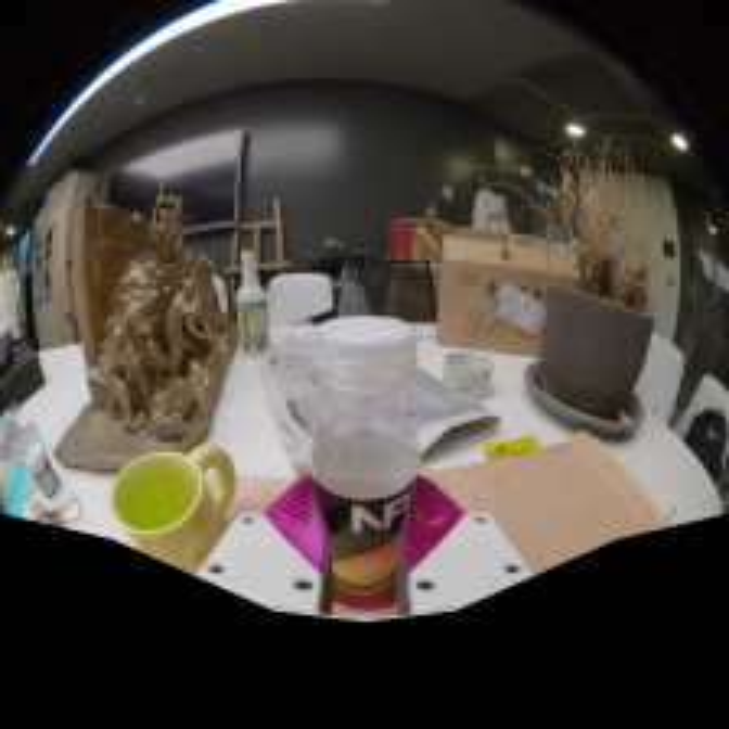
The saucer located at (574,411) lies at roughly 31.6 centimetres from the camera.
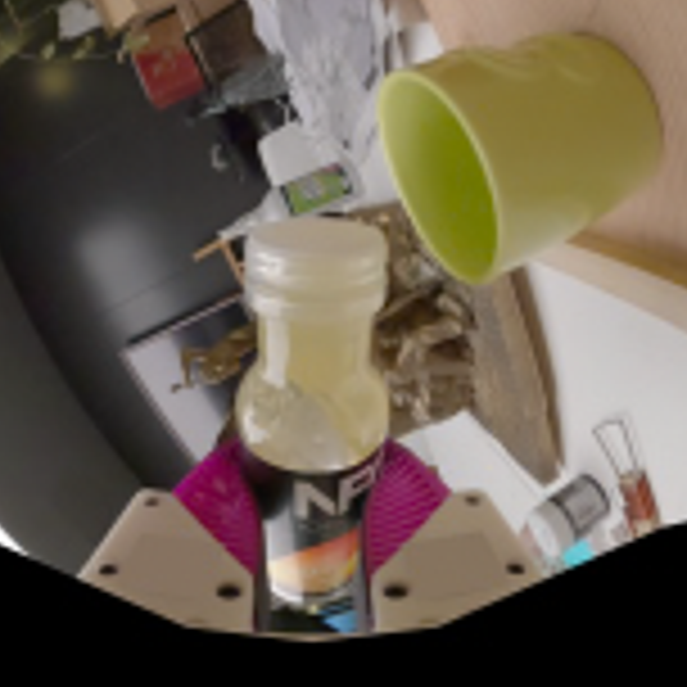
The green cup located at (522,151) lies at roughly 8.4 centimetres from the camera.
